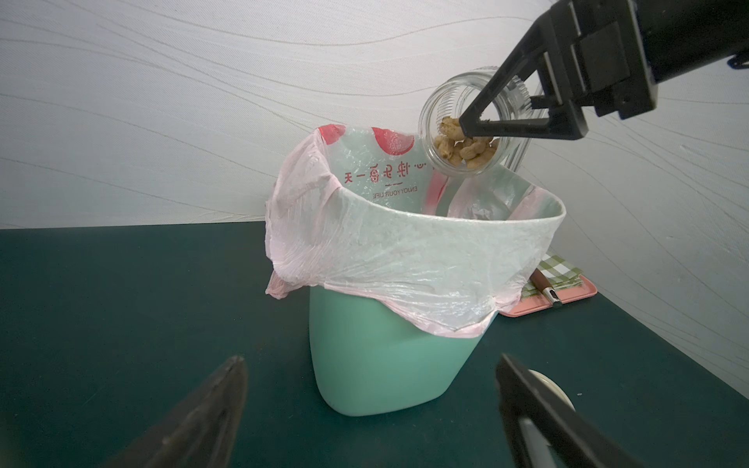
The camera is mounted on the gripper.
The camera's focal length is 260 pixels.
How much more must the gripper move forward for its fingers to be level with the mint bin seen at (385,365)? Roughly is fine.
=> 10cm or so.
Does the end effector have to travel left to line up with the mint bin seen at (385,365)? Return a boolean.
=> False
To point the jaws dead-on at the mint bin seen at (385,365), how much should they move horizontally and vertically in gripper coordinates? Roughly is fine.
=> You'd move 1cm to the right and 13cm down.
